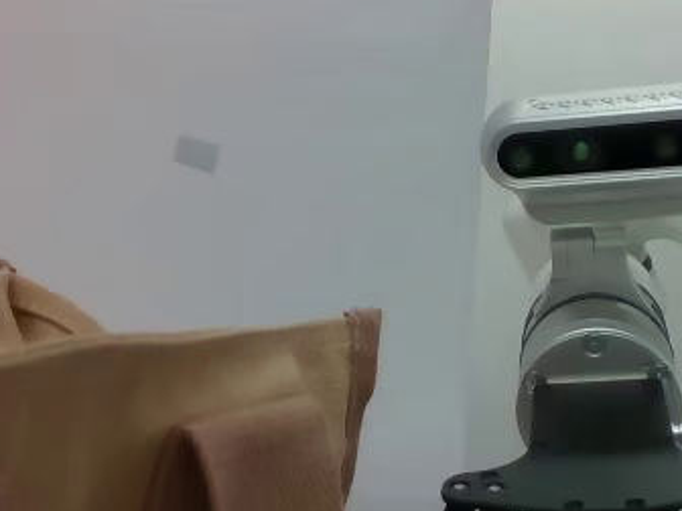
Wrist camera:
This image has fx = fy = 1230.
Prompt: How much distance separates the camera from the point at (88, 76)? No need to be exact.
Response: 91 centimetres.

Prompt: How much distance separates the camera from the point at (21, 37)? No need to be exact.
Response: 91 centimetres.

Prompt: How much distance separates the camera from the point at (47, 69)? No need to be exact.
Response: 91 centimetres.

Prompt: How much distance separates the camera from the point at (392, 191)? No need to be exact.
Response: 88 centimetres.

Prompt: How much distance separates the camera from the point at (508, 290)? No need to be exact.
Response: 186 centimetres.

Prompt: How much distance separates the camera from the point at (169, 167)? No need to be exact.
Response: 90 centimetres.

